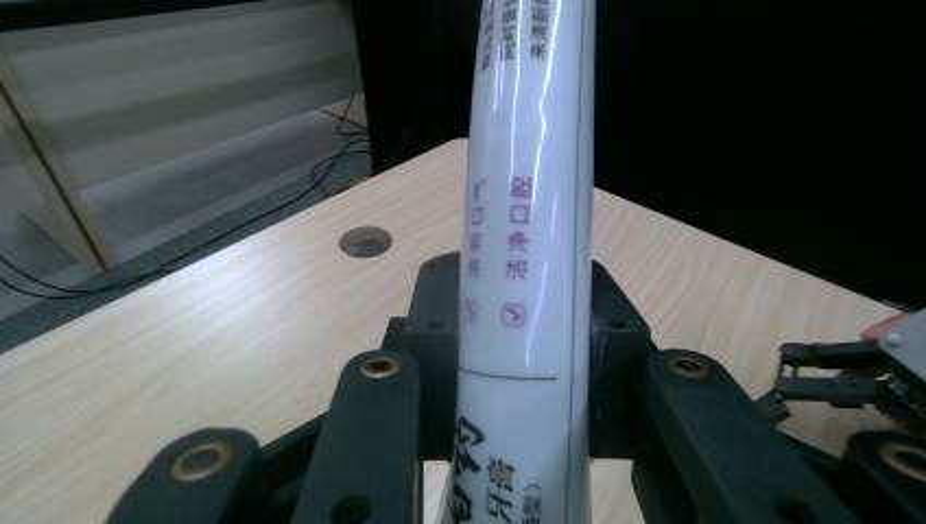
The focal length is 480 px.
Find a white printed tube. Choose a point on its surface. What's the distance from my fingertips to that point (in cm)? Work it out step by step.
Where the fingertips would meet: pixel (503, 293), depth ≈ 11.4 cm
White printed tube: pixel (518, 472), depth ≈ 7.3 cm
Forward = object depth − fingertip depth = 7.3 − 11.4 = -4.1 cm
Right of the fingertips ≈ -0.1 cm
Down from the fingertips ≈ 2.5 cm
Straight-line distance = √(forward² + right² + down²) = √((-4.1)² + (-0.1)² + 2.5²) = 4.8 cm
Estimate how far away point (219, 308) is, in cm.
37.3
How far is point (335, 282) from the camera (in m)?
0.405
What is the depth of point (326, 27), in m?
1.576
